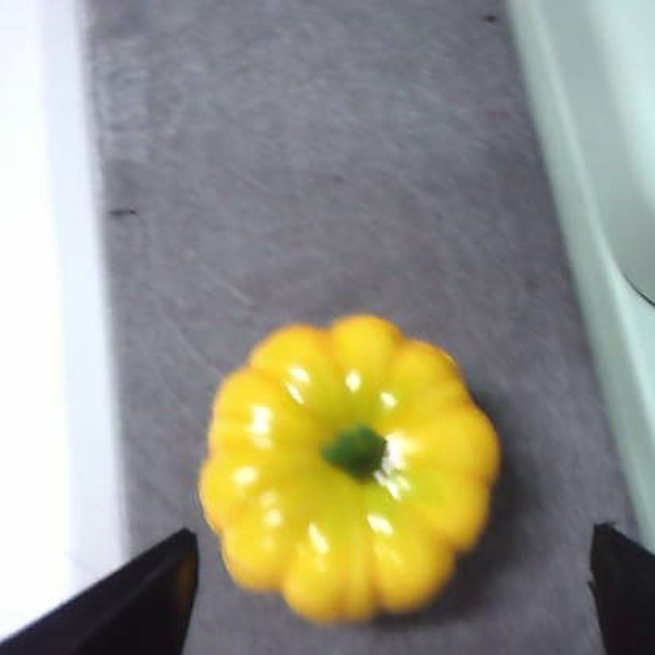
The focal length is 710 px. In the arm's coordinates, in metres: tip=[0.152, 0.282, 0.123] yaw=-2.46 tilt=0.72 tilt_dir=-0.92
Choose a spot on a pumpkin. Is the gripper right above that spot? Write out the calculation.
Pumpkin: pixel (352, 461)
Going straight down, the gripper lands at: (391, 573)
Offset right in the image ≈ -0.010 m
Offset up in the image ≈ 0.025 m
Image right, in the arm's axes = (cos(yaw), sin(yaw)) = (cos(-2.46), sin(-2.46)) = (-0.777, -0.630)
Image up, in the arm's axes = (-sin(yaw), cos(yaw)) = (0.630, -0.777)
Move = offset right × image right + offset up × image up = -0.010 × (-0.777, -0.630) + 0.025 × (0.630, -0.777) = (0.024, -0.013) m
Target = tip + move = (0.152, 0.282) + (0.024, -0.013) = (0.176, 0.269) m
Distance to move = √(0.024² + (-0.013)²) = 0.027 m
Lined up (within 0.02 m)? 0.027 ≥ 0.02, so no
